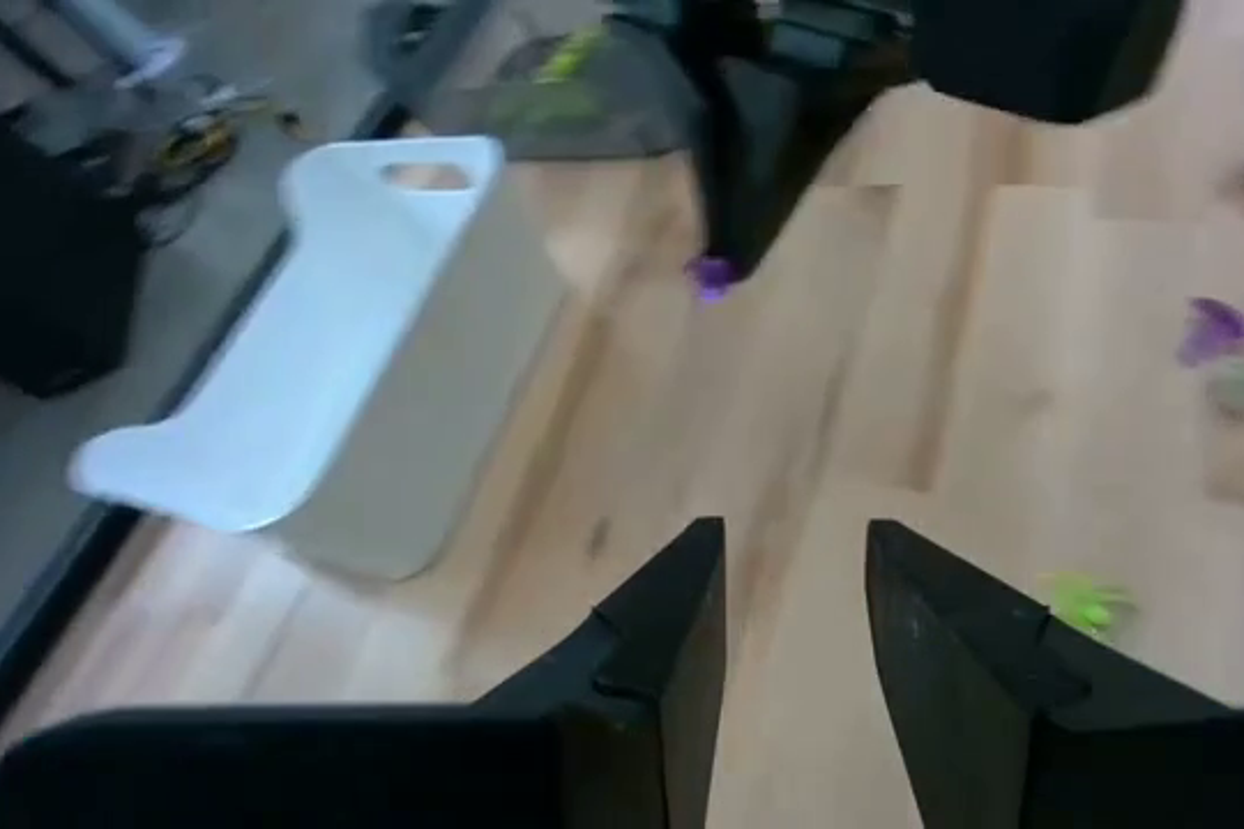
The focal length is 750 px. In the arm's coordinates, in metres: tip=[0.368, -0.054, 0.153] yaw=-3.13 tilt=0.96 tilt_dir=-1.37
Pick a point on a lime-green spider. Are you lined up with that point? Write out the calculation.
Lime-green spider: at (1088, 606)
Spot straight below the gripper: (893, 744)
Error right in the picture ≈ 0.067 m
Error up in the picture ≈ 0.037 m
Picture right, in the arm's axes = (cos(yaw), sin(yaw)) = (cos(-3.13), sin(-3.13)) = (-1.000, -0.012)
Picture up, in the arm's axes = (-sin(yaw), cos(yaw)) = (0.012, -1.000)
Move = error right × picture right + error up × picture up = 0.067 × (-1.000, -0.012) + 0.037 × (0.012, -1.000) = (-0.067, -0.038) m
Target = tip + move = (0.368, -0.054) + (-0.067, -0.038) = (0.301, -0.092) m
Distance to move = √((-0.067)² + (-0.038)²) = 0.077 m
Lined up (within 0.02 m)? 0.077 ≥ 0.02, so no
